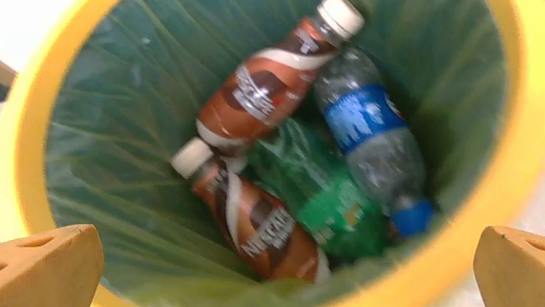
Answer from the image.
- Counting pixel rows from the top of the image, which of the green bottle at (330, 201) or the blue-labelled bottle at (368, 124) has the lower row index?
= the blue-labelled bottle
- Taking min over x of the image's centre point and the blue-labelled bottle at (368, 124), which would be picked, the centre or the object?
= the centre
